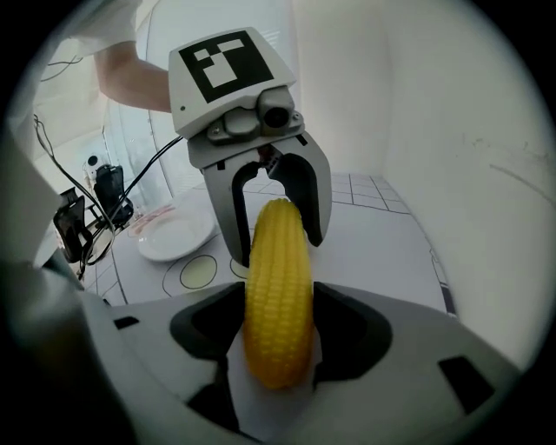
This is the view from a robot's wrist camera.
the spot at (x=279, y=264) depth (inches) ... 4
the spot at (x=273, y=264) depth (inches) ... 4
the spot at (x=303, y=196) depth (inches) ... 5
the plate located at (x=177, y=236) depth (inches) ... 7
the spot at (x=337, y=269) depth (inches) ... 5
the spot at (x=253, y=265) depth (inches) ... 4
